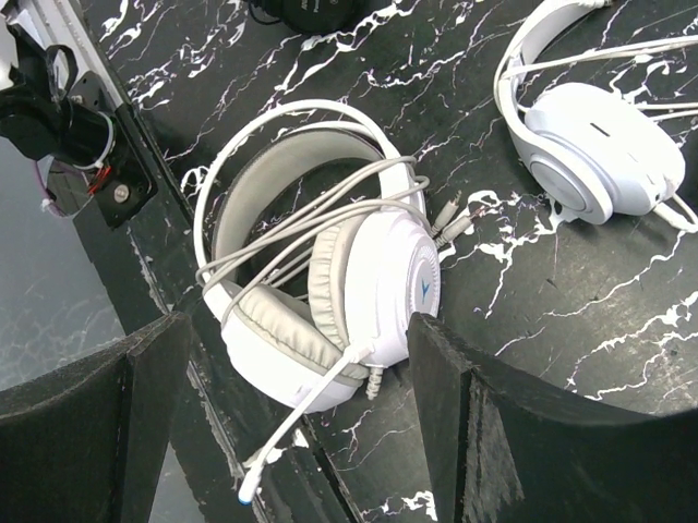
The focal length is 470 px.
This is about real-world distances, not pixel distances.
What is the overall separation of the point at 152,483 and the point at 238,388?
293mm

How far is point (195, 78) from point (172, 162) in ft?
0.293

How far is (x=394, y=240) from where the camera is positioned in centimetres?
27.7

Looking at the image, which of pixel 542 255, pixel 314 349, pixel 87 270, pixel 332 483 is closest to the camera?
pixel 314 349

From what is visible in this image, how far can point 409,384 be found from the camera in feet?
1.128

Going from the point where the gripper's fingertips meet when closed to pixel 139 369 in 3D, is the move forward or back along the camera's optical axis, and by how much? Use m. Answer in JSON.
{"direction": "back", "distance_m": 0.045}

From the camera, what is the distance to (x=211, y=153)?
45.0 cm

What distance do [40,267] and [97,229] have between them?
9.7 centimetres

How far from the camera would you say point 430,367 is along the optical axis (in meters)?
0.121

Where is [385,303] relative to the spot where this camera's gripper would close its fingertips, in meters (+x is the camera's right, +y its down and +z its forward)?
(0.037, 0.004, 0.119)

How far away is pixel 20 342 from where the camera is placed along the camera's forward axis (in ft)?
1.685

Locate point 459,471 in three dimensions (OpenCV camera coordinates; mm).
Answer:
(23, 43, 98)

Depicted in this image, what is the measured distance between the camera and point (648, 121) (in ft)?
0.825

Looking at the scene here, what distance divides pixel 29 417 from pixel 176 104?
0.473 metres

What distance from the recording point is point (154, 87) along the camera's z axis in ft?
1.622

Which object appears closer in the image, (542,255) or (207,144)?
(542,255)

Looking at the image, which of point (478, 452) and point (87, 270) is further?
point (87, 270)

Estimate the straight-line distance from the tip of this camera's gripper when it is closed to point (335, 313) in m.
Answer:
0.122

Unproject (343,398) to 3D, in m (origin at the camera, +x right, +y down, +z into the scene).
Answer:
(-0.004, 0.087, 0.299)

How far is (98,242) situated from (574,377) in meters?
0.459

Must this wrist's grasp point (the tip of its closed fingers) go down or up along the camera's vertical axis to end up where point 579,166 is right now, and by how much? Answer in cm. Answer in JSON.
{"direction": "up", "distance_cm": 7.0}

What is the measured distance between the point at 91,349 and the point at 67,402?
45.5 cm

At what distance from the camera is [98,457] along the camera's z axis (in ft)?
0.275

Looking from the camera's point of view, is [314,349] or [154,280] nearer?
[314,349]

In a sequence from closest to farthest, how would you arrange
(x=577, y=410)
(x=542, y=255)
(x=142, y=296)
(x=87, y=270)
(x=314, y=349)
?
(x=577, y=410) → (x=314, y=349) → (x=542, y=255) → (x=142, y=296) → (x=87, y=270)

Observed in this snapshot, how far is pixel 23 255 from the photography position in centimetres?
53.5

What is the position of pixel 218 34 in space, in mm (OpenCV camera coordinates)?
(-132, -230, 471)
